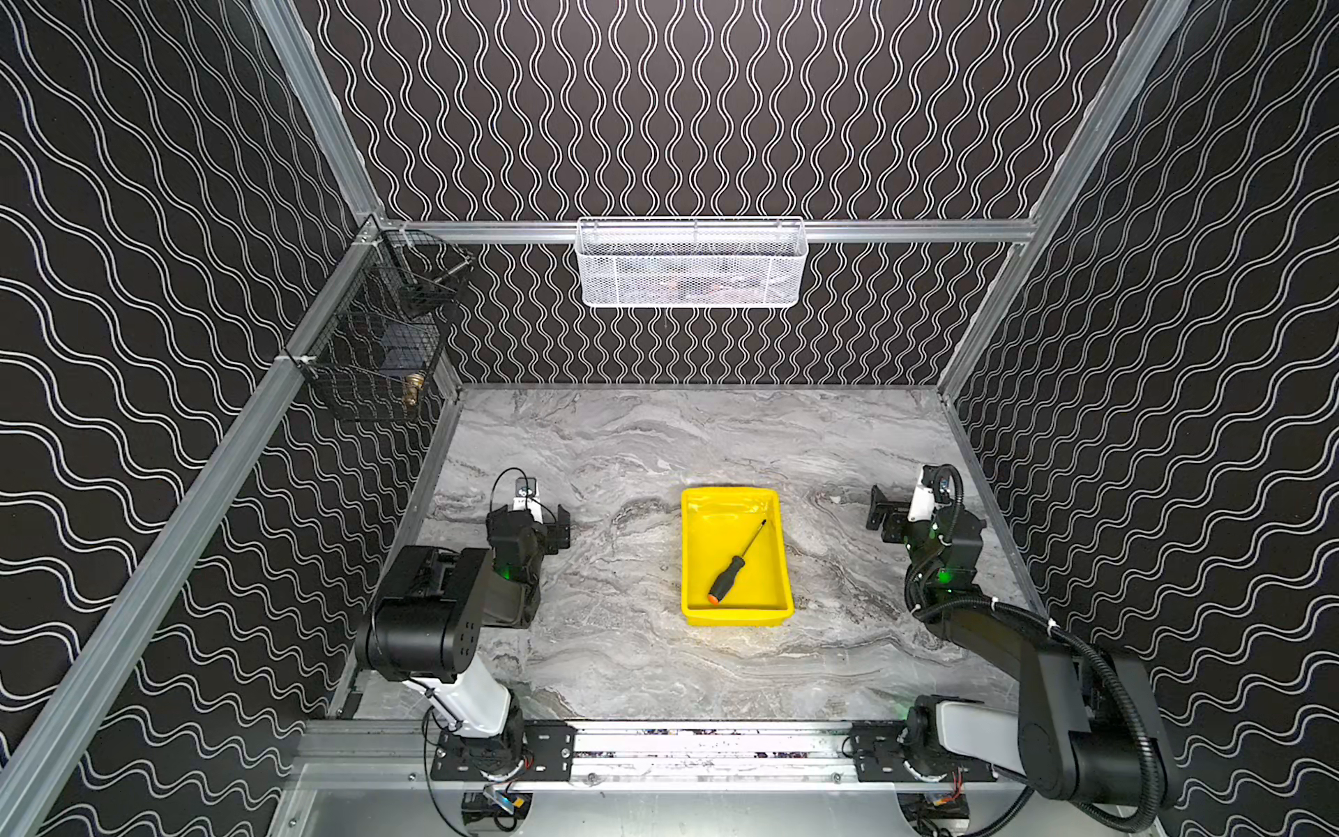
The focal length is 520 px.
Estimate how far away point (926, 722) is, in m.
0.674
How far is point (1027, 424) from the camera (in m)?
0.978
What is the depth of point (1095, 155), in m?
0.830
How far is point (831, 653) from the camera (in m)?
0.855
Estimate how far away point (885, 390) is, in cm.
123.4
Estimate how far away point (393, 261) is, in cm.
96.6
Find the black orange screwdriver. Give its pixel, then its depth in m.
(722, 584), 0.901 m
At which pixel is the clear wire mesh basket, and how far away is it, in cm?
(656, 255), 60.8 cm
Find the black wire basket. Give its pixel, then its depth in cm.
(376, 354), 95.3 cm
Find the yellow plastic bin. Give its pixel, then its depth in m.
(734, 566), 0.933 m
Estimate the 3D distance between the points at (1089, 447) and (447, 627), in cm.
95.1
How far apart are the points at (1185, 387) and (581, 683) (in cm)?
134.7
